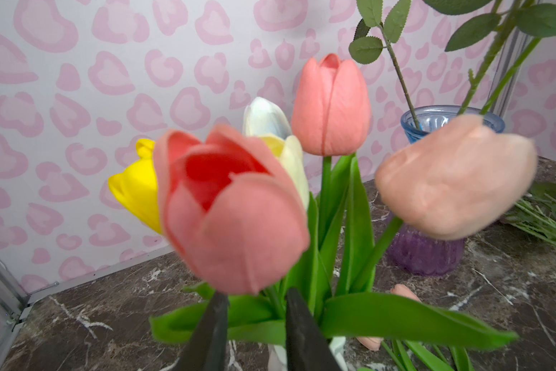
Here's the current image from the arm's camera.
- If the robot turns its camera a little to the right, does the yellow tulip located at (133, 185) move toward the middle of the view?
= no
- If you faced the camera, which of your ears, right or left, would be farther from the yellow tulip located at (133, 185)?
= left
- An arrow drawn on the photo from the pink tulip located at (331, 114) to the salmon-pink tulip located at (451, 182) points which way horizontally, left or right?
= right
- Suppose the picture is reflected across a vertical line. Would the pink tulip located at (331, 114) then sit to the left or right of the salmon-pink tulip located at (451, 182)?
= right
